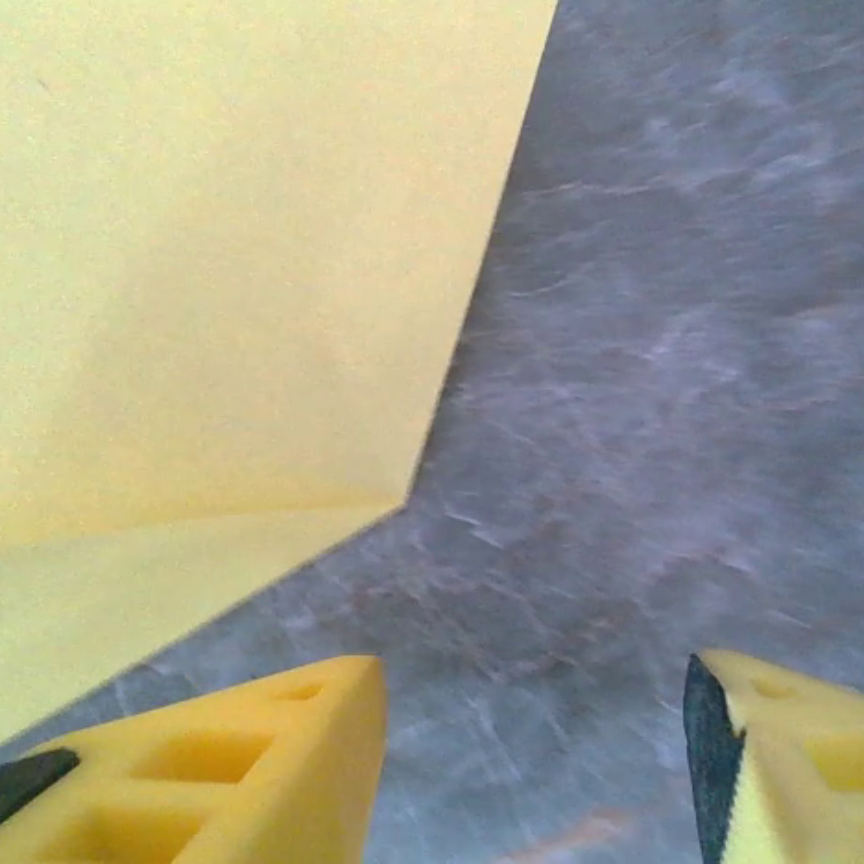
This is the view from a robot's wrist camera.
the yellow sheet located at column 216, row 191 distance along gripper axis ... 8.0 cm
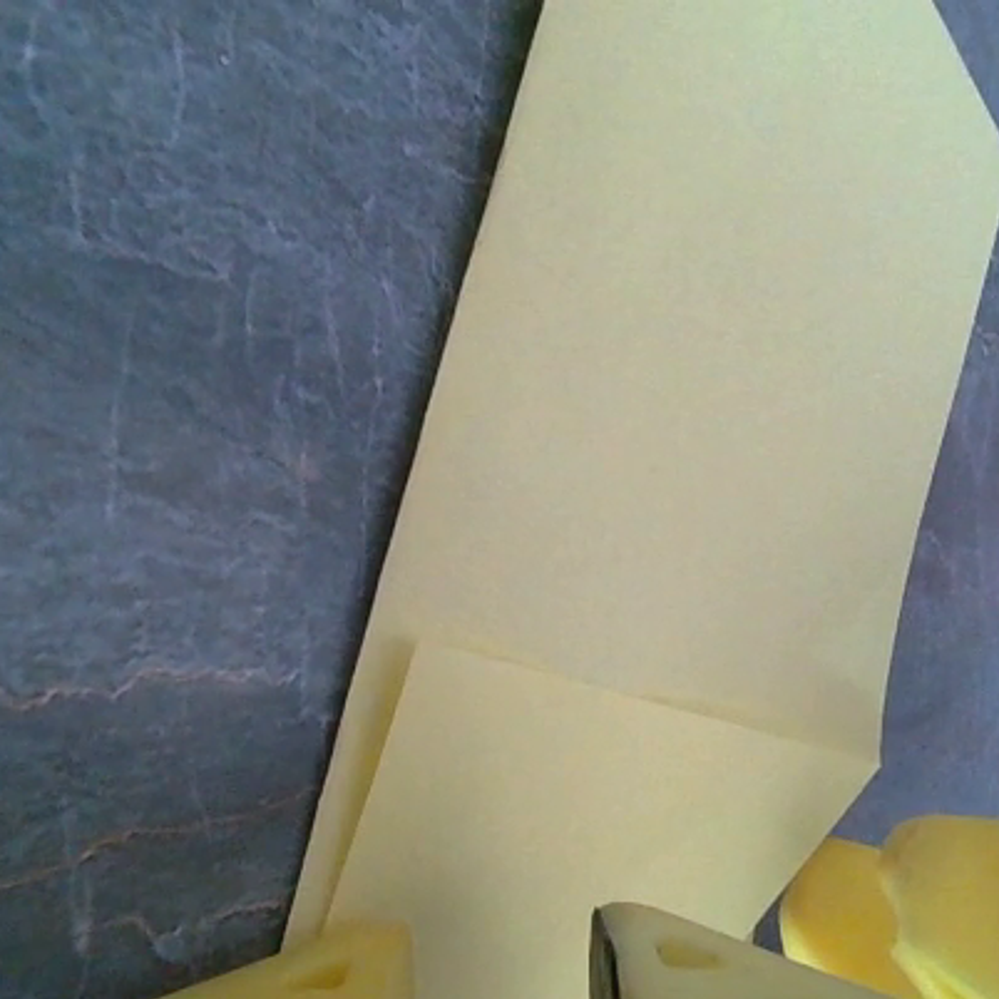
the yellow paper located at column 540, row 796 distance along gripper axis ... 2.3 cm
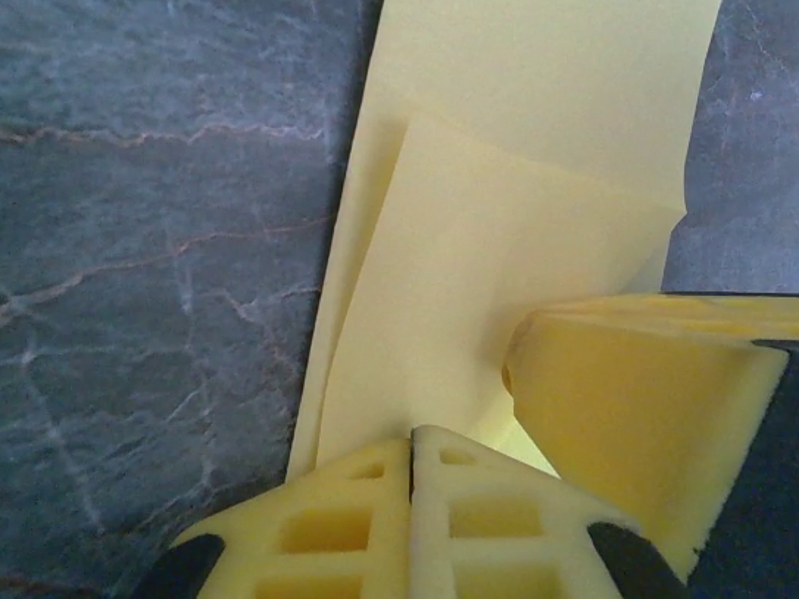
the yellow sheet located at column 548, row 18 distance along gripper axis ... 4.0 cm
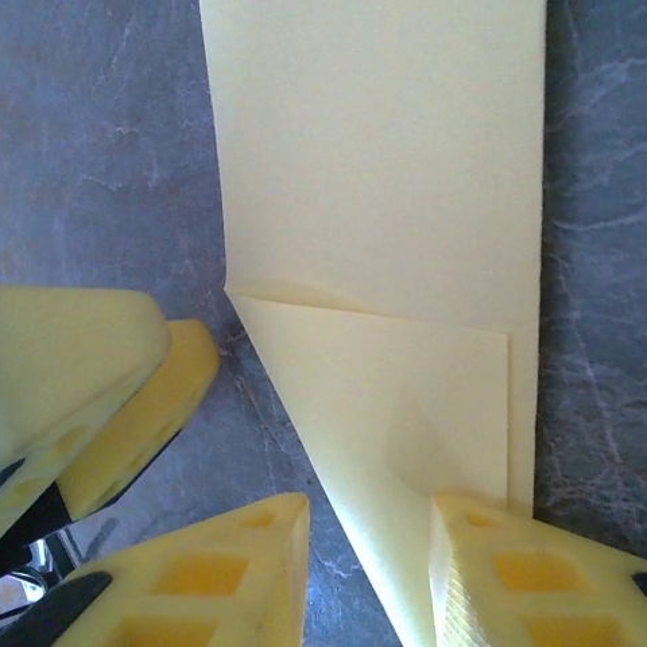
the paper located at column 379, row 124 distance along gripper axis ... 3.7 cm
